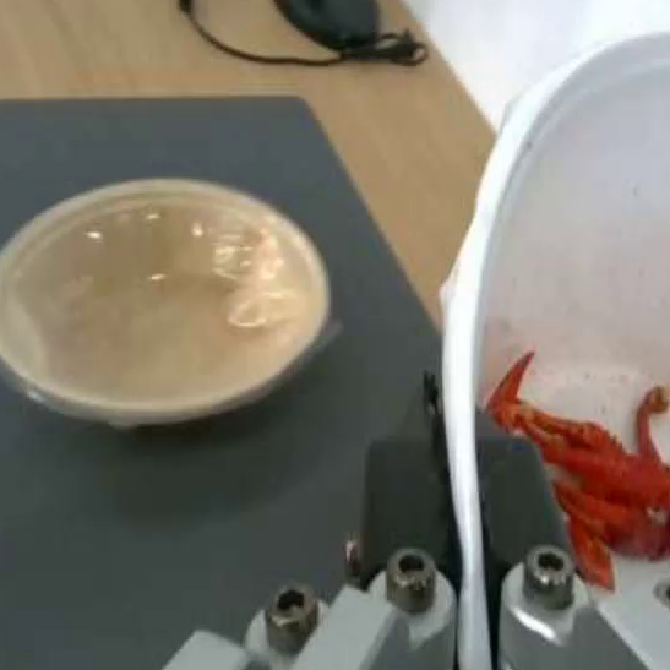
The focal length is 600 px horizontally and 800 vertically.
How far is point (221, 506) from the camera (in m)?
0.41
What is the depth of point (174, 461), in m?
0.41
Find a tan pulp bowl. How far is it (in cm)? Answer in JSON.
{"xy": [156, 299], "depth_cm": 42.6}
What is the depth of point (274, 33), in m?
0.71
